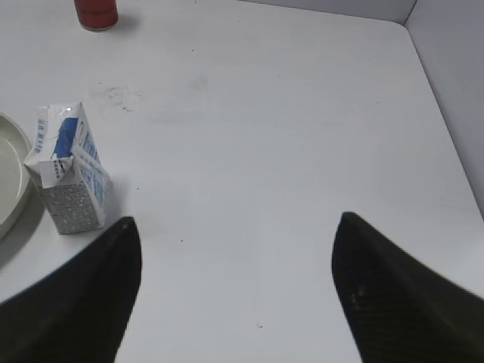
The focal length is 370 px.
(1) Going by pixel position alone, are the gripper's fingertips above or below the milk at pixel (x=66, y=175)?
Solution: In the shot, the gripper's fingertips are below the milk at pixel (x=66, y=175).
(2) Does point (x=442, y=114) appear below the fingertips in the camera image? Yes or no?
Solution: No.
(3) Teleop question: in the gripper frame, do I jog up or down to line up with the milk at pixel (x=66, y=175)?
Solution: You'd move down.
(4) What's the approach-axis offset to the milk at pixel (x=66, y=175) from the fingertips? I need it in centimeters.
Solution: Roughly 16.6 cm ahead of the tips.
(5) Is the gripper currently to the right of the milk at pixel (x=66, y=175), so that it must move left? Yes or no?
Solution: Yes
